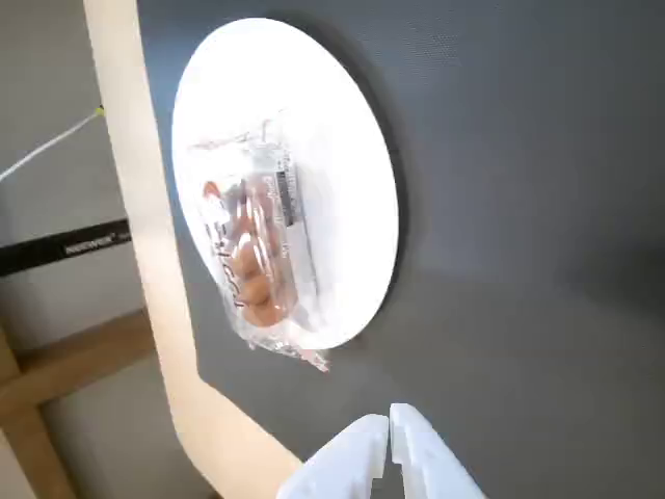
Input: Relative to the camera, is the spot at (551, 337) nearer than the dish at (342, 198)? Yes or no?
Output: Yes.
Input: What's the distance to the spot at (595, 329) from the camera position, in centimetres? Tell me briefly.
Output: The spot at (595, 329) has a depth from the camera of 14.7 centimetres.
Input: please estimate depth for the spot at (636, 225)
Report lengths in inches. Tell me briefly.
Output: The spot at (636, 225) is at a depth of 5.0 inches.
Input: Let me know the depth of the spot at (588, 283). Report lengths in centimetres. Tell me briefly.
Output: Looking through the camera, the spot at (588, 283) is about 14.4 centimetres away.
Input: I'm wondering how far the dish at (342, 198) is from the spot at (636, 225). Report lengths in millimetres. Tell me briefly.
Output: As the crow flies, the spot at (636, 225) to the dish at (342, 198) is 124 millimetres.
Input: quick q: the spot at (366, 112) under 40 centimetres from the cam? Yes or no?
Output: Yes.
